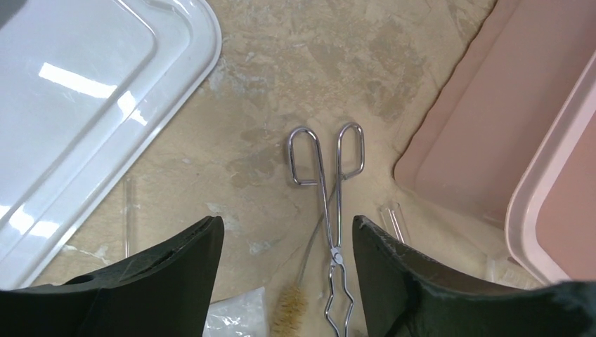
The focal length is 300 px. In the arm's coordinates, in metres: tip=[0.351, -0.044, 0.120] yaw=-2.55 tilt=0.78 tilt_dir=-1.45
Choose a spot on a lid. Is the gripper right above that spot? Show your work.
Lid: at (106, 61)
Going straight down, the gripper lands at: (237, 183)
Gap right in the image ≈ -0.082 m
Gap up in the image ≈ 0.085 m
Image right, in the arm's axes = (cos(yaw), sin(yaw)) = (cos(-2.55), sin(-2.55)) = (-0.830, -0.558)
Image up, in the arm's axes = (-sin(yaw), cos(yaw)) = (0.558, -0.830)
Move = gap right × image right + gap up × image up = -0.082 × (-0.830, -0.558) + 0.085 × (0.558, -0.830) = (0.115, -0.025) m
Goal = tip + move = (0.351, -0.044) + (0.115, -0.025) = (0.466, -0.069) m
Distance to move = √(0.115² + (-0.025)²) = 0.118 m
Lined up (within 0.02 m)? 0.118 ≥ 0.02, so no
